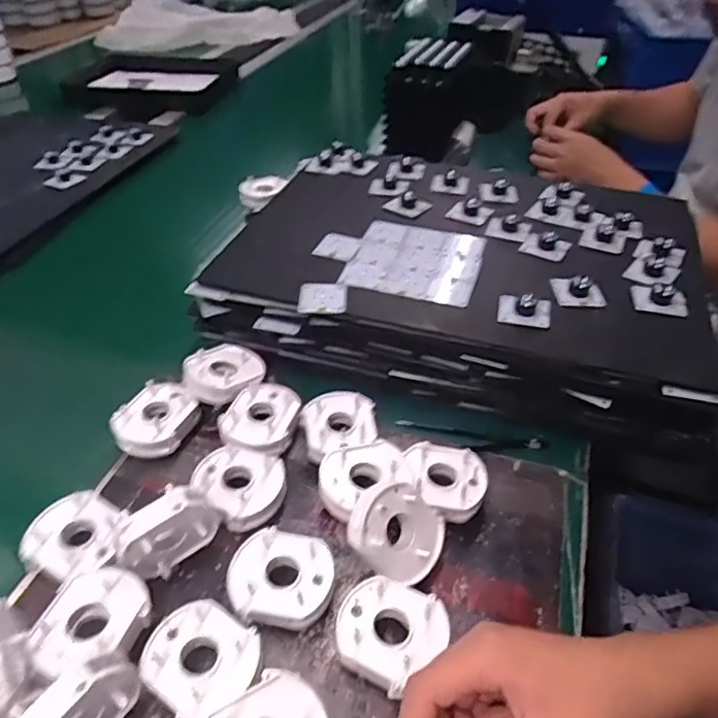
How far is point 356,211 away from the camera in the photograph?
69.2 centimetres

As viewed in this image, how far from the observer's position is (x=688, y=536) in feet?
3.465

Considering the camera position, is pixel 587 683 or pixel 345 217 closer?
pixel 587 683

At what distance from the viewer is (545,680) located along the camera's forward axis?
0.993 ft

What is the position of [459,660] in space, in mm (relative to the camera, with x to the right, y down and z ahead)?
(53, 160, 311)

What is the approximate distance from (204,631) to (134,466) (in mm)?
176

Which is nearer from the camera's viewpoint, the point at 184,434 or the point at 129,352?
the point at 184,434

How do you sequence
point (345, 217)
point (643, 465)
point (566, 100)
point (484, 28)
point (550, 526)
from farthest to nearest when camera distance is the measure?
point (484, 28) → point (643, 465) → point (566, 100) → point (345, 217) → point (550, 526)

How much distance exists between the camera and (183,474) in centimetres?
49.6

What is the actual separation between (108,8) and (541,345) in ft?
6.450

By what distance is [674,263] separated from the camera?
2.010ft

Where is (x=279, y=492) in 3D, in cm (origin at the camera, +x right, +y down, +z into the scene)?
(-6.1, 10.3, 44.9)

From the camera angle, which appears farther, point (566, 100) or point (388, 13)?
point (388, 13)

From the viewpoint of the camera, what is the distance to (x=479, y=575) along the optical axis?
0.431m

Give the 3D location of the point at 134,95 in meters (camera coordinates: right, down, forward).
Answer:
(-0.463, -0.544, 1.206)

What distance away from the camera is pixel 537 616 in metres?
0.408

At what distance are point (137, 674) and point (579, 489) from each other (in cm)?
35.6

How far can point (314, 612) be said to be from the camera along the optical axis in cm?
38.8

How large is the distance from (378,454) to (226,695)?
19.9 centimetres

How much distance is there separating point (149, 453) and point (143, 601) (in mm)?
144

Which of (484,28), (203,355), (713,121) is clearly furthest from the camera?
(484,28)

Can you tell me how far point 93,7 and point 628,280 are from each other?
196.5 centimetres

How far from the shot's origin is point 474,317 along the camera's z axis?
0.534 meters
